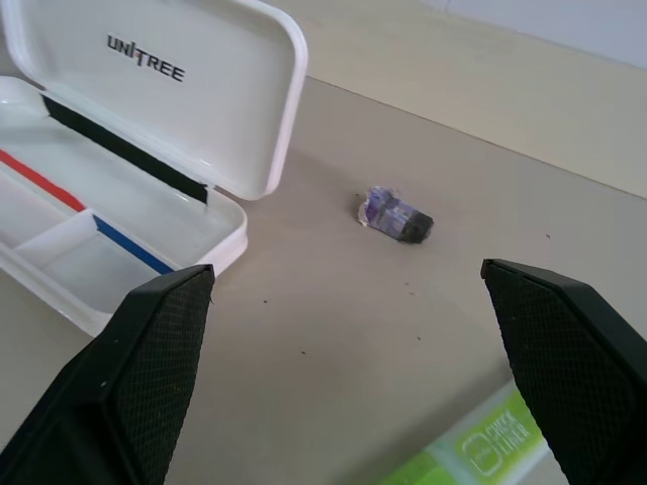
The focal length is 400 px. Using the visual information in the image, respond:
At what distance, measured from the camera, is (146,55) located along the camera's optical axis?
0.203m

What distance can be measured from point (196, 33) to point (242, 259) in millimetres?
108

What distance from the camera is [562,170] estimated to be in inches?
12.72

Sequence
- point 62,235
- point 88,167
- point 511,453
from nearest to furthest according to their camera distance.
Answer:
point 511,453 < point 62,235 < point 88,167

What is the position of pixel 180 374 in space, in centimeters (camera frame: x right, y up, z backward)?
(-2.7, -2.6, -7.9)

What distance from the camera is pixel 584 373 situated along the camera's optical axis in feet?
0.213

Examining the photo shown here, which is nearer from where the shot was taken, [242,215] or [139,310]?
[139,310]

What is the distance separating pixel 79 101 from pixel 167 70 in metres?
0.083

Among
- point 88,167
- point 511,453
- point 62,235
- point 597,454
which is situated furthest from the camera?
point 88,167

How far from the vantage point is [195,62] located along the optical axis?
190 mm

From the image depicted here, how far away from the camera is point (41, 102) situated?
9.84 inches

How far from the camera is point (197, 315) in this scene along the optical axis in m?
0.090

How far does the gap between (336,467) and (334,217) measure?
0.440ft

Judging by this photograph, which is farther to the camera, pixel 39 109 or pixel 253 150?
pixel 39 109

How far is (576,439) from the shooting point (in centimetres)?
6.7

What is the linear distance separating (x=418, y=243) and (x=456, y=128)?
0.195 meters

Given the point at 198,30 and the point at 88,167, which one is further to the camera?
the point at 88,167

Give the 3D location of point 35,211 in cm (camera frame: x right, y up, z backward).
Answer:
(-14.4, 1.6, -20.1)

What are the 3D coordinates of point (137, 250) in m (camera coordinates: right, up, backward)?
(-0.084, -0.004, -0.185)

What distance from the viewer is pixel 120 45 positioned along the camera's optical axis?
0.685 ft

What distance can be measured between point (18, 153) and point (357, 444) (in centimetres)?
24.0

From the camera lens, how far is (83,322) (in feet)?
0.503

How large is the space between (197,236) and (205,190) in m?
0.026
